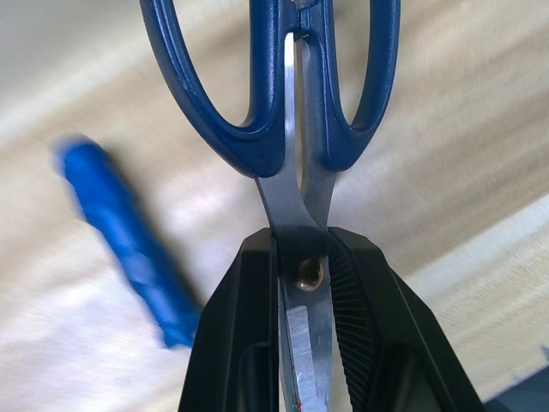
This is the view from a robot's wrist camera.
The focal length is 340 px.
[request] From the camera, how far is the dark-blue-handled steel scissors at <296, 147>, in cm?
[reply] Its depth is about 9.6 cm.
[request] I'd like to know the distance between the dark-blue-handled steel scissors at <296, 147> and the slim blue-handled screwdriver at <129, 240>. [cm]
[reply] It comes to 7.6 cm.
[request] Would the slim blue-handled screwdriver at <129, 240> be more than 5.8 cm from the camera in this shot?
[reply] yes
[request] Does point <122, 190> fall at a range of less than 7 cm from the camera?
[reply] no
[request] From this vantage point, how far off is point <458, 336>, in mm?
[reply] Approximately 135 mm.
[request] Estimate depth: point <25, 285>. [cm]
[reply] It's 14.1 cm away.
